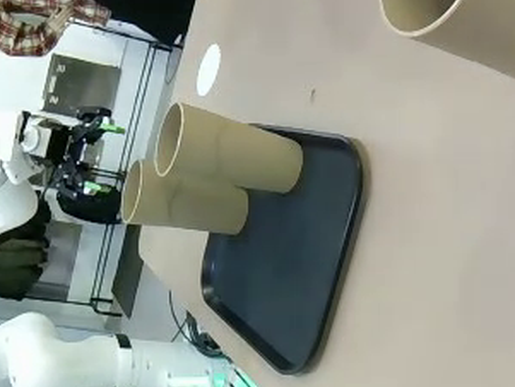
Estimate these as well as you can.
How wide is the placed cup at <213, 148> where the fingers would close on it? About 6.7 centimetres
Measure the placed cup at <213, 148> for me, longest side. About 17.2 centimetres
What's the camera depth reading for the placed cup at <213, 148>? About 66.0 centimetres
